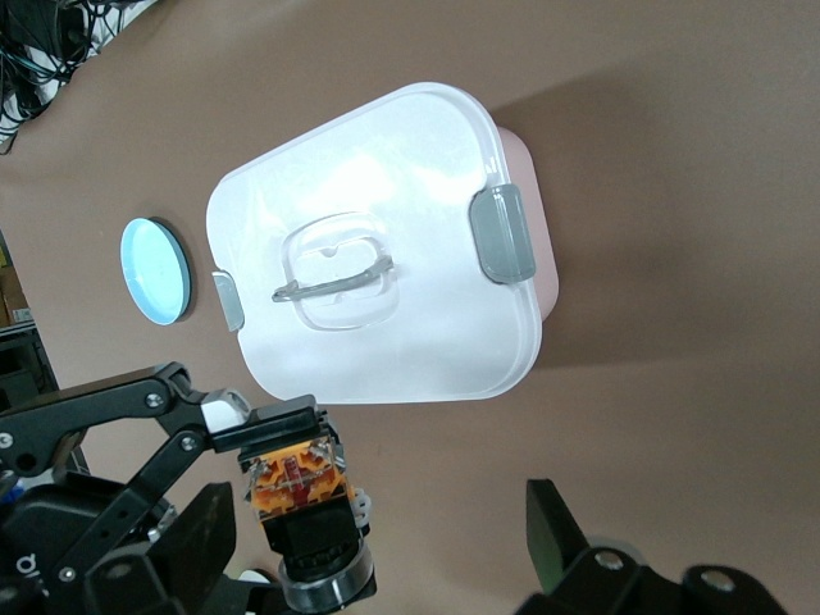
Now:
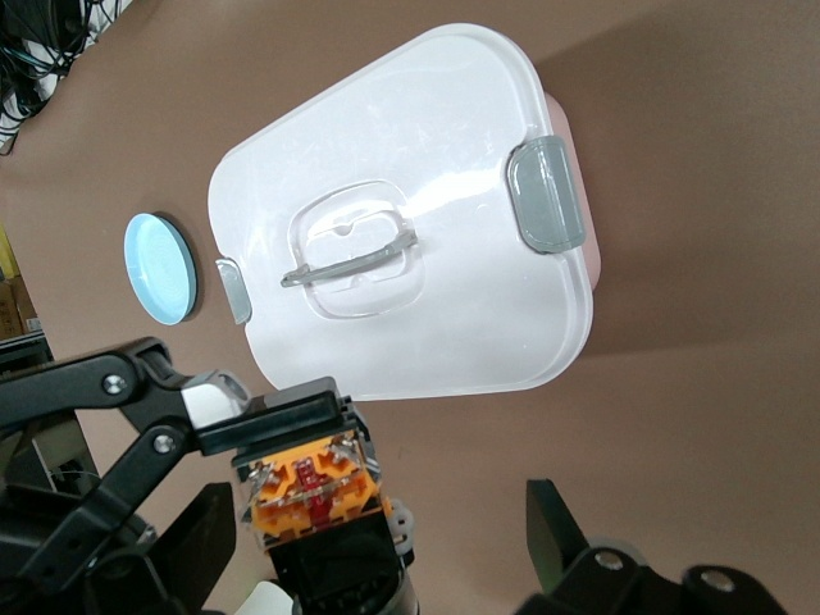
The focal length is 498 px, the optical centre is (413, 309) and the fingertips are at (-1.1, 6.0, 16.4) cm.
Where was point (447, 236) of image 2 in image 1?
[419, 263]
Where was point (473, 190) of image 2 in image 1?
[441, 226]
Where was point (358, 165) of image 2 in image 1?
[343, 197]
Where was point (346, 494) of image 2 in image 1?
[320, 482]
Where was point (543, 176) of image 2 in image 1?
[500, 218]
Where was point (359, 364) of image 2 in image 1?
[341, 371]
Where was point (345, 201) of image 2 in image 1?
[331, 227]
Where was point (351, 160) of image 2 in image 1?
[338, 192]
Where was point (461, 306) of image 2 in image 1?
[431, 325]
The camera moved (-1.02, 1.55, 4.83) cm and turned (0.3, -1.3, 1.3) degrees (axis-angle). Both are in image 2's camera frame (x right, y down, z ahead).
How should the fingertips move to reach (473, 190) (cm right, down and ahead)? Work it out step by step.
Same point in image 1: (441, 226)
Lens distortion: small
Corrected for the turn = (441, 226) rotated by (-0.3, 1.3, -1.3) degrees = (450, 228)
Parallax in y = 228 - 190 = 38 px
Pixels from centre = 228 - 309 = -81 px
Depth = (focal length * move down - pixels from centre * move ahead) / parallax = (498 * 1.55 - (-81) * 4.83) / 38 = (771.9 - (-391.23)) / 38 = 1163.13 / 38 = 30.6 cm
Right of the camera = (x - centre x) * depth / focal length = (473 - 413) * 30.6 / 498 = 3.7 cm
Down from the camera = (y - centre y) * depth / focal length = (190 - 309) * 30.6 / 498 = -7.3 cm
From the fingertips = (right, down, depth) - fingertips = (3.7, -7.3, 30.6) - (-1.1, 6.0, 16.4) = (4.8, -13.3, 14.2) cm
Is that point where the fingertips would close? no
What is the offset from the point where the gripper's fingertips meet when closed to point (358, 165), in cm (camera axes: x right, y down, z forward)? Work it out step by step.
Same point in image 1: (343, 197)
Lens distortion: small
Corrected for the turn = (343, 197) rotated by (-0.3, 1.3, -1.3) degrees = (352, 202)
Parallax in y = 202 - 165 = 37 px
Pixels from centre = 202 - 309 = -107 px
Depth = (focal length * move down - pixels from centre * move ahead) / parallax = (498 * 1.55 - (-107) * 4.83) / 37 = (771.9 - (-516.81)) / 37 = 1288.71 / 37 = 34.8 cm
Right of the camera = (x - centre x) * depth / focal length = (358 - 413) * 34.8 / 498 = -3.8 cm
Down from the camera = (y - centre y) * depth / focal length = (165 - 309) * 34.8 / 498 = -10.1 cm
From the fingertips = (right, down, depth) - fingertips = (-3.8, -10.1, 34.8) - (-1.1, 6.0, 16.4) = (-2.7, -16.1, 18.4) cm
Is that point where the fingertips would close? no
